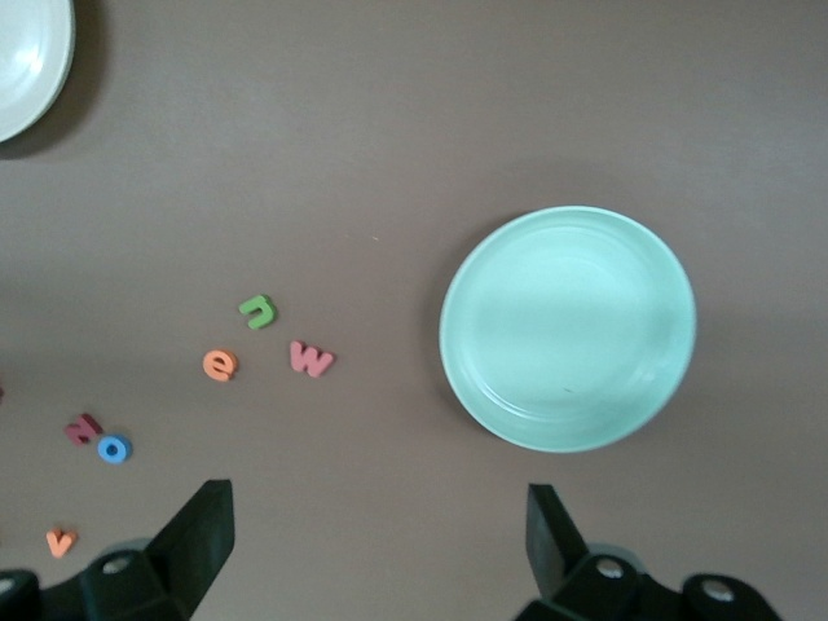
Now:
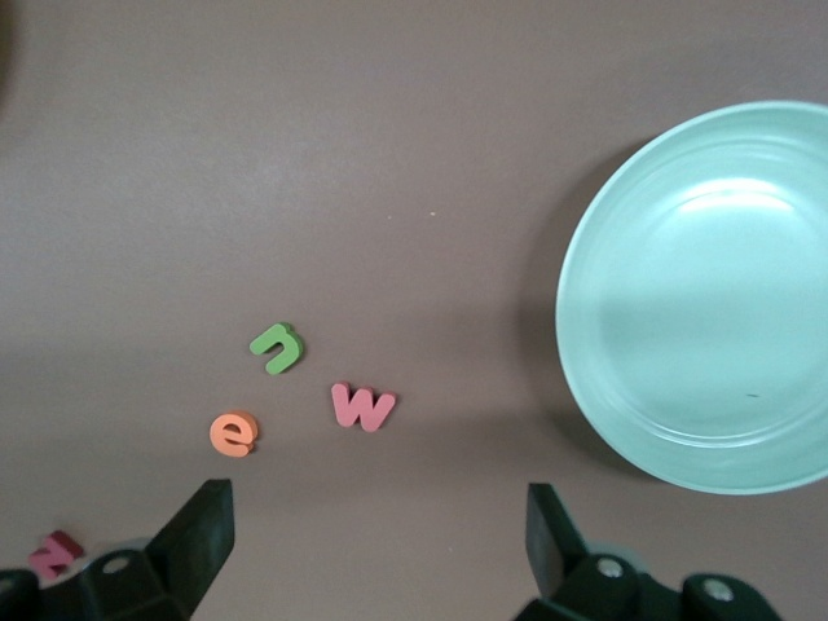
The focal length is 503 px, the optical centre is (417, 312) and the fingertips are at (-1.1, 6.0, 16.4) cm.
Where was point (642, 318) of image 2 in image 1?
[501, 327]
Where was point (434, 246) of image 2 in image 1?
[373, 260]
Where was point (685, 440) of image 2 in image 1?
[518, 412]
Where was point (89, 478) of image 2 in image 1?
[113, 380]
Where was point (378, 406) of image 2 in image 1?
[320, 360]
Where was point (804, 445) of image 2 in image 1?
[592, 426]
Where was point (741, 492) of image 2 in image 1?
[549, 450]
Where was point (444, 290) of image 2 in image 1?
[376, 290]
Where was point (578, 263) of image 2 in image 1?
[462, 286]
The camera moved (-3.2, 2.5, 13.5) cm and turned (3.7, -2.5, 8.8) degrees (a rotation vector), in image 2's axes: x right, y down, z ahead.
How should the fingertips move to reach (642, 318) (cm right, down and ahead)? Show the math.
In image 1: (501, 327)
Lens distortion: small
With the camera's turn undone = (501, 327) rotated by (-3.7, 2.5, -8.8) degrees = (528, 345)
Shift in x = 528 - 642 = -114 px
Pixels from centre = 528 - 417 = 111 px
Depth = (focal length * move right - pixels from centre * move ahead) / shift = (503 * (-3.2) - 111 * 13.5) / (-114) = (-1609.6 - 1498.5) / (-114) = -3108.1 / (-114) = 27.3 cm
Right of the camera = (x - centre x) * depth / focal length = (642 - 417) * 27.3 / 503 = 12.2 cm
Down from the camera = (y - centre y) * depth / focal length = (318 - 312) * 27.3 / 503 = 0.3 cm
Offset = (right, down, depth) - fingertips = (12.2, 0.3, 27.3) - (-1.1, 6.0, 16.4) = (13.3, -5.7, 10.9) cm
Between the fingers? no
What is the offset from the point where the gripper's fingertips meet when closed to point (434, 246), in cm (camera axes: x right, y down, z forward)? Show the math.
In image 1: (373, 260)
Lens distortion: small
With the camera's turn undone = (373, 260) rotated by (-3.7, 2.5, -8.8) degrees = (390, 298)
Shift in y = 298 - 246 = 52 px
Pixels from centre = 298 - 312 = -14 px
Depth = (focal length * move down - pixels from centre * move ahead) / shift = (503 * 2.5 - (-14) * 13.5) / 52 = (1257.5 - (-189)) / 52 = 1446.5 / 52 = 27.8 cm
Right of the camera = (x - centre x) * depth / focal length = (434 - 417) * 27.8 / 503 = 0.9 cm
Down from the camera = (y - centre y) * depth / focal length = (246 - 312) * 27.8 / 503 = -3.6 cm
Offset = (right, down, depth) - fingertips = (0.9, -3.6, 27.8) - (-1.1, 6.0, 16.4) = (2.0, -9.6, 11.4) cm
Between the fingers? no
